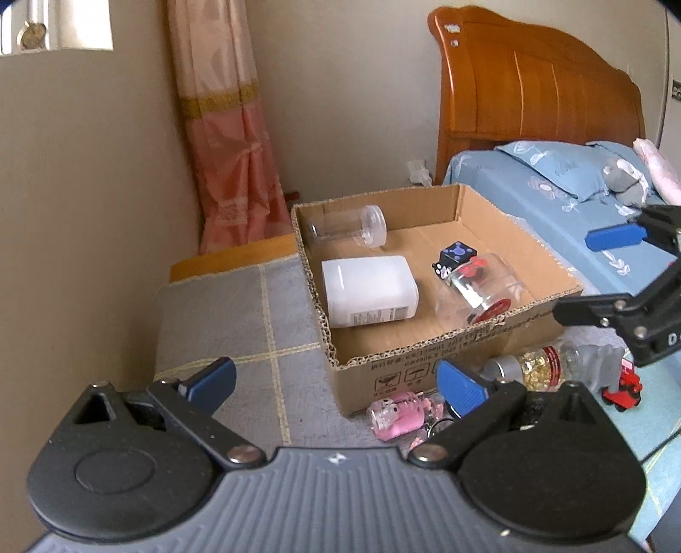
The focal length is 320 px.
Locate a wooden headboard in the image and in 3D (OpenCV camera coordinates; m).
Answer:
(541, 89), at (0.914, -0.878, 0.990)

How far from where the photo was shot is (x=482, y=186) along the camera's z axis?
3.124 feet

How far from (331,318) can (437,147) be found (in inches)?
45.84

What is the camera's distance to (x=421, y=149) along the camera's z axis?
1.269 metres

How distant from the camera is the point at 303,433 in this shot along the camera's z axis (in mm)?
244

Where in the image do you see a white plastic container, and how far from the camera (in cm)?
(367, 292), 28.2 cm

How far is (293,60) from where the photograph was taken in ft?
3.042

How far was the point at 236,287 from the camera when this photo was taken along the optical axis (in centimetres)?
38.2

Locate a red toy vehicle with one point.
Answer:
[623, 385]

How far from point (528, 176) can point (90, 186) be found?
1.183 m

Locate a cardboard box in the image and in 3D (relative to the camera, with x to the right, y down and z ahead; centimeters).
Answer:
[502,340], at (14.1, 4.6, 24.0)

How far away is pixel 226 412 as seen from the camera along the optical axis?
0.256 metres

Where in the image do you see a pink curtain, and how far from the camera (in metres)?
(230, 127), 0.741 metres

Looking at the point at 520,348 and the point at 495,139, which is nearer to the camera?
the point at 520,348

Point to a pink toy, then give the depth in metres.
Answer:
(400, 415), 0.230 metres

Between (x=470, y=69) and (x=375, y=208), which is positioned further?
(x=470, y=69)

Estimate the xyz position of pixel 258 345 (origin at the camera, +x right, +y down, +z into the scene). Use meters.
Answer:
(-0.080, 0.061, 0.315)

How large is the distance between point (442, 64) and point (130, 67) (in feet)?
3.414

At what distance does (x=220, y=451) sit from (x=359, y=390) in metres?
0.174

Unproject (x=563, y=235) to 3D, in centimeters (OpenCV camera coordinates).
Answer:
(58.5, -12.8, 65.7)

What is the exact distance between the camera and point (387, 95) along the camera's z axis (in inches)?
42.94

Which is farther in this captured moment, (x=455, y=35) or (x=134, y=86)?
(x=455, y=35)

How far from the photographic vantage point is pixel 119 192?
1.231 feet
